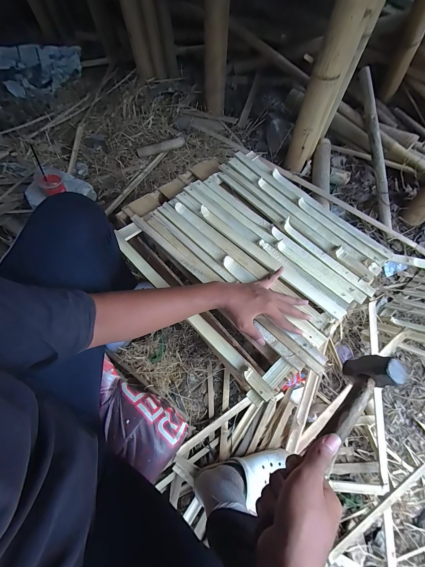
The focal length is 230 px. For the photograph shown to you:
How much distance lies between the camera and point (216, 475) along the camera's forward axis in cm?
57.7

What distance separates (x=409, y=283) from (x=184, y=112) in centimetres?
125.5

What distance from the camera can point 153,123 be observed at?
112.1cm

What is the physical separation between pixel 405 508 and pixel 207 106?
1713 millimetres

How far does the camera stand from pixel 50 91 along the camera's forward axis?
4.035 feet

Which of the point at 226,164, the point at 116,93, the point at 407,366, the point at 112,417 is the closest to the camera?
the point at 112,417

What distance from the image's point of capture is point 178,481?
64.9 cm

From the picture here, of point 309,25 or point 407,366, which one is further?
point 309,25

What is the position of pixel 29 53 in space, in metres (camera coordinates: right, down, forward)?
(-0.990, -1.246, 1.238)

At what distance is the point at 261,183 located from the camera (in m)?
0.629

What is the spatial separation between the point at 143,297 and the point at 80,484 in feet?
0.827

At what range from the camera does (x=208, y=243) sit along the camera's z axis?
55.5 centimetres

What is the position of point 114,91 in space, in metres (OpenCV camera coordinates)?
(-0.509, -1.003, 1.194)

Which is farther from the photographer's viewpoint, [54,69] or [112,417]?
[54,69]

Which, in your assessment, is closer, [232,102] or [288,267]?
[288,267]

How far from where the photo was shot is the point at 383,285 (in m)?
0.899

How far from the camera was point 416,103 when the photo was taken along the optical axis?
1.174m

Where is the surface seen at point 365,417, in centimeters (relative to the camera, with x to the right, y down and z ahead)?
(46.4, 40.8, 69.2)

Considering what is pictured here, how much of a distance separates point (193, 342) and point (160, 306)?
0.438 metres

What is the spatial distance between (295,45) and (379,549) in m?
1.981

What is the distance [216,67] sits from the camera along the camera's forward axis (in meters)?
1.006

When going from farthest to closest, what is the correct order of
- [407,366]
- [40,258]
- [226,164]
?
[407,366]
[226,164]
[40,258]

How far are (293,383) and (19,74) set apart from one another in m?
2.055
